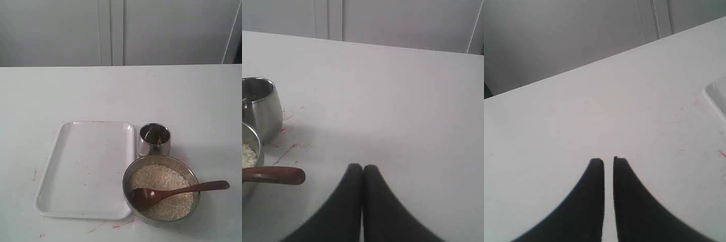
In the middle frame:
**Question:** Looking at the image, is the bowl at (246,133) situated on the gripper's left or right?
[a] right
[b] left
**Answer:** [b]

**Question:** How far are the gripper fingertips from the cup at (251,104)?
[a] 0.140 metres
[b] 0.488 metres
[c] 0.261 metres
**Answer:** [c]

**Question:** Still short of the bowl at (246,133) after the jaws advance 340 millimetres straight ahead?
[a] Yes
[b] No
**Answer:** [b]

